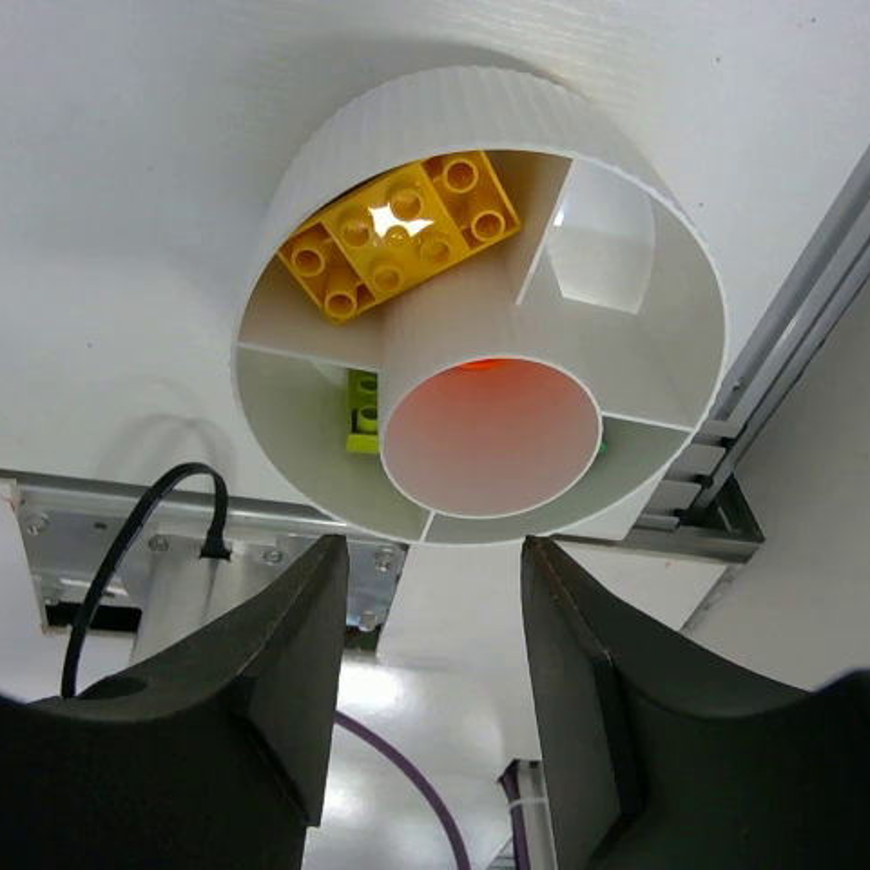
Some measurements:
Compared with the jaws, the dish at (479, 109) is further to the right in the image.
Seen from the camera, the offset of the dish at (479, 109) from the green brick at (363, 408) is 0.038 metres right, 0.074 metres up and 0.072 metres back.
